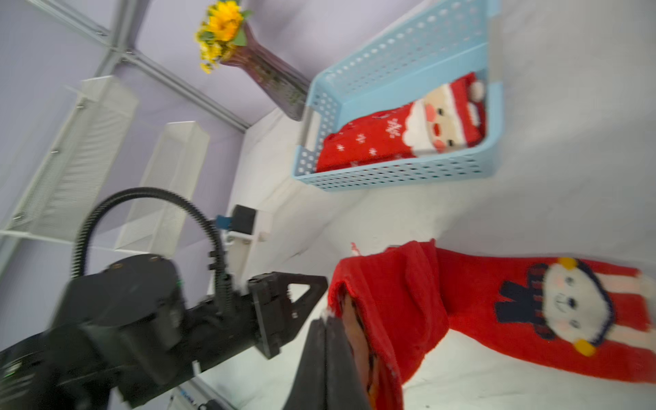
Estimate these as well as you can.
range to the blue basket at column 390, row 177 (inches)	12.6
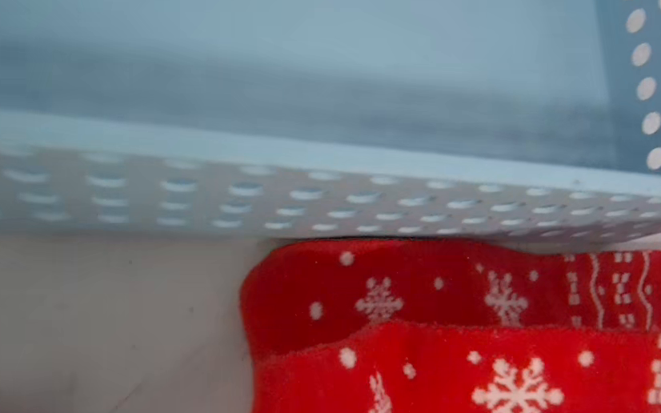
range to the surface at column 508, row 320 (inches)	7.6
